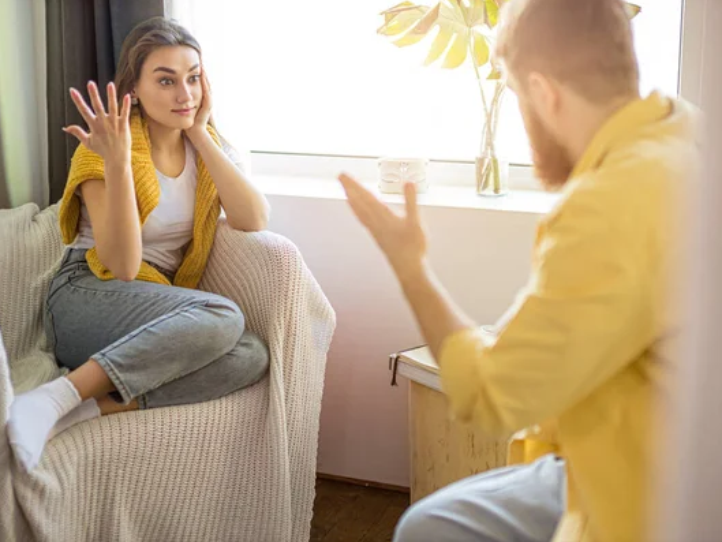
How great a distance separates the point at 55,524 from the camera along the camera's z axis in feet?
5.16

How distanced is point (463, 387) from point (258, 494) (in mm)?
981

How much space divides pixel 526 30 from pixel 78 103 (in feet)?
3.02

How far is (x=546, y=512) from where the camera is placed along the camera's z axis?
112 centimetres

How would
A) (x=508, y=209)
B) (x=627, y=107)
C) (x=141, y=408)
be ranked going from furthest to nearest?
(x=508, y=209) > (x=141, y=408) > (x=627, y=107)

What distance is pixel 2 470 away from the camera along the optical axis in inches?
59.4

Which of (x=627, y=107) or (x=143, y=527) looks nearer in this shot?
(x=627, y=107)

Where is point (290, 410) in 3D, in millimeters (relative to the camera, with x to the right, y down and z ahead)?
(-131, 258, 1835)

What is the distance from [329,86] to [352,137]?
145 millimetres

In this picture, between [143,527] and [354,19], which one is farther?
[354,19]

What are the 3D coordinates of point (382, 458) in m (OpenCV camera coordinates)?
(0.05, 0.43, 2.29)

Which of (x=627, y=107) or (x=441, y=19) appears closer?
(x=627, y=107)

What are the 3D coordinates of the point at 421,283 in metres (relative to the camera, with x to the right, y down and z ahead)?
(0.06, 0.01, 0.99)

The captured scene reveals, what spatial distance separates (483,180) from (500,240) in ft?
0.65

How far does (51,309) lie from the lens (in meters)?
1.92

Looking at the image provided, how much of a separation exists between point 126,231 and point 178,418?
0.35 metres

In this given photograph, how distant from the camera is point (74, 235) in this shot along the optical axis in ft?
6.41

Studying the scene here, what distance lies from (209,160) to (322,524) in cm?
81

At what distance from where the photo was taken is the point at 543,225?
0.96 metres

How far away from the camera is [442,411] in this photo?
73.1 inches

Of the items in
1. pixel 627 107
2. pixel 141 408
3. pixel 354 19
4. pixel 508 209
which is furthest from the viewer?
pixel 354 19

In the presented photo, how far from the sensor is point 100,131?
5.47 ft

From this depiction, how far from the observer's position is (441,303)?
0.98 metres
